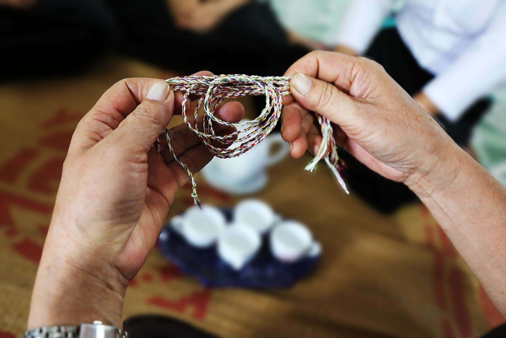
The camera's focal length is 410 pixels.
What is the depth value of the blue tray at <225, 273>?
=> Approximately 69.2 centimeters
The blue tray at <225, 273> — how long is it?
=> Approximately 25.0 centimeters
